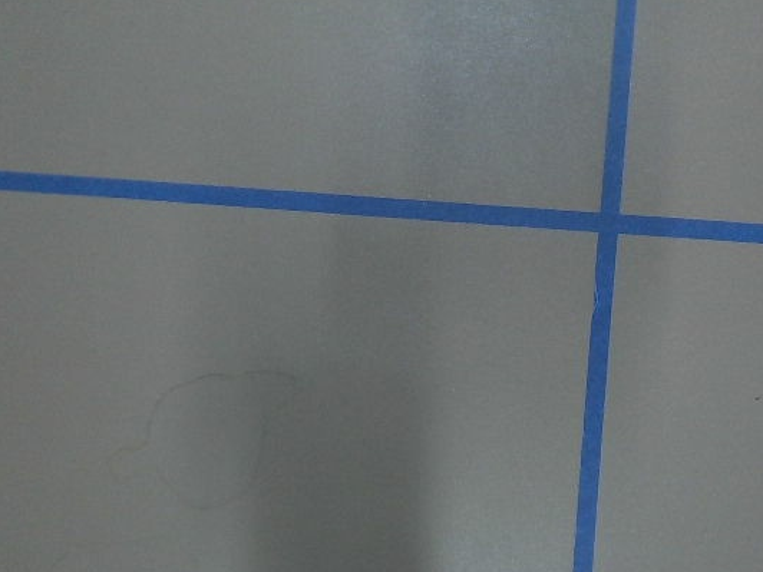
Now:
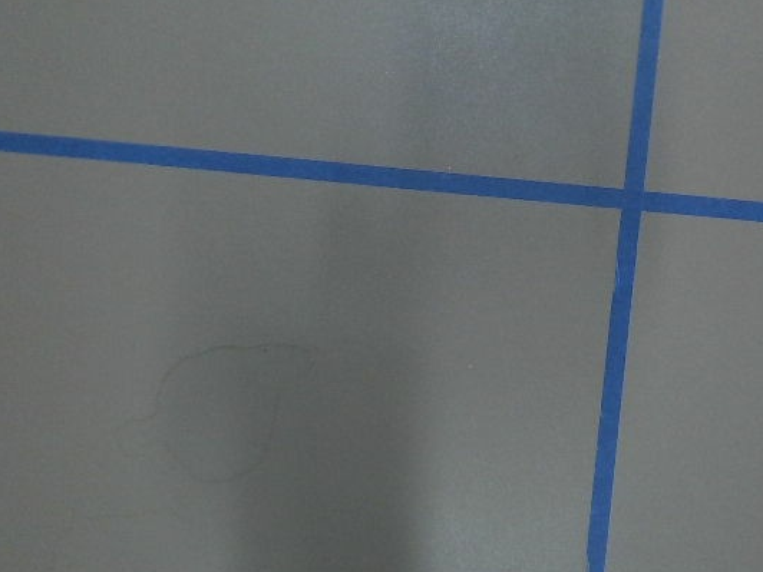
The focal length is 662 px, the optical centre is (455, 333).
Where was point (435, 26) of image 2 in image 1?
[413, 60]
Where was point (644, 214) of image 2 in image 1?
[621, 237]
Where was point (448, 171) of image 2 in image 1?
[428, 199]
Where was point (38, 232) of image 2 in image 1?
[32, 267]
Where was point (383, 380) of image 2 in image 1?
[368, 405]
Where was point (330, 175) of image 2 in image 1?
[314, 206]
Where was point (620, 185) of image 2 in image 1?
[596, 209]
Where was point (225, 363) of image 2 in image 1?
[214, 391]
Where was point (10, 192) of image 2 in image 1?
[5, 229]
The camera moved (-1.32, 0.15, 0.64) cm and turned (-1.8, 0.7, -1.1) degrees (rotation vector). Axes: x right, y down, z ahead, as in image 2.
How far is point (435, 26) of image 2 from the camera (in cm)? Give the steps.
In image 1: (413, 60)
Lens distortion: small
Corrected for the turn = (413, 60) rotated by (1.8, -0.7, 1.1) degrees = (410, 34)
Shift in x = 410 - 435 = -25 px
Pixels from centre = 410 - 455 = -45 px
Depth = (focal length * move right - pixels from centre * move ahead) / shift = (662 * (-1.32) - (-45) * 0.64) / (-25) = (-873.84 - (-28.8)) / (-25) = -845.04 / (-25) = 33.8 cm
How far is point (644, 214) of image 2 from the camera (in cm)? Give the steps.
In image 1: (621, 237)
Lens distortion: small
Corrected for the turn = (621, 237) rotated by (1.8, -0.7, 1.1) degrees = (615, 219)
Shift in x = 615 - 644 = -29 px
Pixels from centre = 615 - 455 = 160 px
Depth = (focal length * move right - pixels from centre * move ahead) / shift = (662 * (-1.32) - 160 * 0.64) / (-29) = (-873.84 - 102.4) / (-29) = -976.24 / (-29) = 33.7 cm
